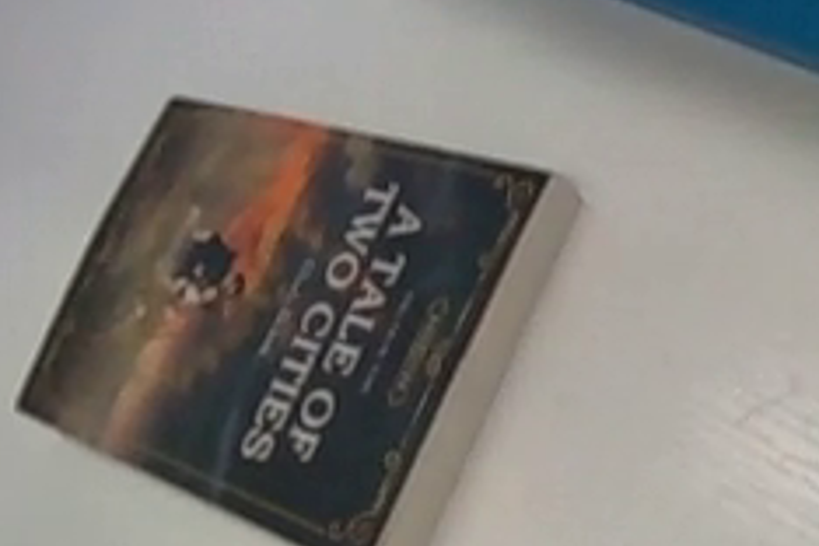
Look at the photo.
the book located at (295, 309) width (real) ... 14 centimeters
